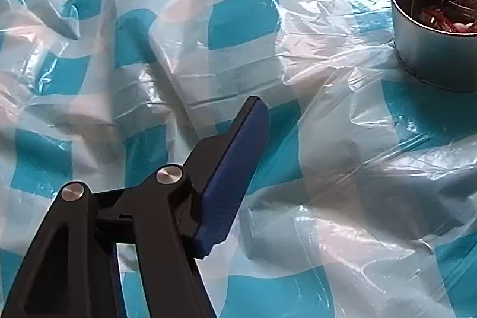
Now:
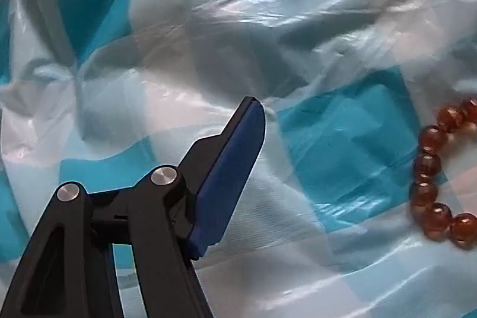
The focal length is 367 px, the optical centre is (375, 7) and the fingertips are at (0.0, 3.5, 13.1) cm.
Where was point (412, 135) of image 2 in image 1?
out of view
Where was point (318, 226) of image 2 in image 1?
out of view
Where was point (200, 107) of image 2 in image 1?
[368, 242]
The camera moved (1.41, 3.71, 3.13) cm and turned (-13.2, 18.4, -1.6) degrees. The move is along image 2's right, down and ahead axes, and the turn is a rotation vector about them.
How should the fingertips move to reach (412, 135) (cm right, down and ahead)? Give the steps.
In image 1: out of view, so can't triangulate
Depth by eye: about 14.4 cm
Right of the camera: about 1.5 cm
Down from the camera: about 5.3 cm
Offset = (right, down, depth) - fingertips = (1.5, 5.3, 14.4) - (0.0, 3.5, 13.1) = (1.5, 1.8, 1.3) cm
Between the fingers? no
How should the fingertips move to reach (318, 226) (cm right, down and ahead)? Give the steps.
In image 1: out of view, so can't triangulate
Depth by eye: about 11.4 cm
Right of the camera: about -2.1 cm
Down from the camera: about 7.9 cm
Offset = (right, down, depth) - fingertips = (-2.1, 7.9, 11.4) - (0.0, 3.5, 13.1) = (-2.1, 4.4, -1.7) cm
Between the fingers? no
